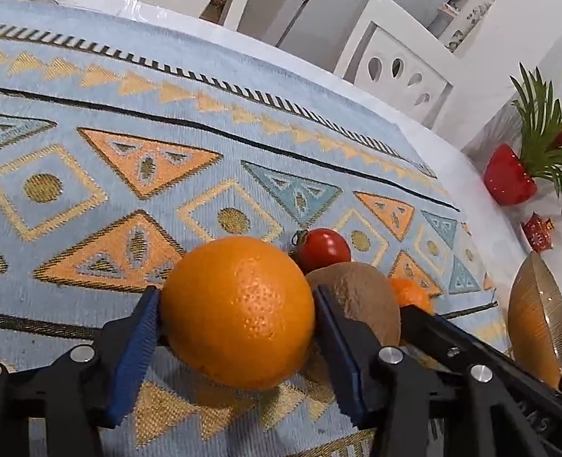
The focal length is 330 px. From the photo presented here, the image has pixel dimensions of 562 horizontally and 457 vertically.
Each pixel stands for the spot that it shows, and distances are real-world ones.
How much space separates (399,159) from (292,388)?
29.7 cm

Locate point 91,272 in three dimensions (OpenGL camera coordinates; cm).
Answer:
(-7.7, -1.9, -11.7)

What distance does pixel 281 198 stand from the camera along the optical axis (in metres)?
0.206

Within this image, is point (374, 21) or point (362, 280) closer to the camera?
point (362, 280)

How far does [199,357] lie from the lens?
3.77 inches

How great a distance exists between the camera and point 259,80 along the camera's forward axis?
0.302 meters

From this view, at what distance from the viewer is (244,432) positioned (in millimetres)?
117

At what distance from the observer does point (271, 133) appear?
0.237m

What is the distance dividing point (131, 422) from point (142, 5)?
1.389 ft

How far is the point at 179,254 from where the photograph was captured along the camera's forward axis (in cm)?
14.6

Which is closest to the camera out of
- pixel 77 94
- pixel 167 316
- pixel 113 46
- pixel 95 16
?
pixel 167 316

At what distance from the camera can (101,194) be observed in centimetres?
13.7

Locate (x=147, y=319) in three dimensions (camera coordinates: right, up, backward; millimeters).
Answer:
(-41, -29, -92)

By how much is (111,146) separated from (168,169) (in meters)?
0.034

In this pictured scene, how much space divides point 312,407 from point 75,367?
11.4cm

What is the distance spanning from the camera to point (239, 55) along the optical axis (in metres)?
0.321

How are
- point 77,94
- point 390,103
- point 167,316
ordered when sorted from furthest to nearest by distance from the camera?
point 390,103, point 77,94, point 167,316

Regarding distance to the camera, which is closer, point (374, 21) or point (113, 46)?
point (113, 46)

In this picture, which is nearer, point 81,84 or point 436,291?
point 81,84

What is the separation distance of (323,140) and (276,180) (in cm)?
8.5

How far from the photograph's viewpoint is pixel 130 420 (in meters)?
0.096

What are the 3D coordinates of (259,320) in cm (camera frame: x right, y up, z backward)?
(-0.6, -2.8, -9.5)

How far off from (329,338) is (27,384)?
8.6 cm
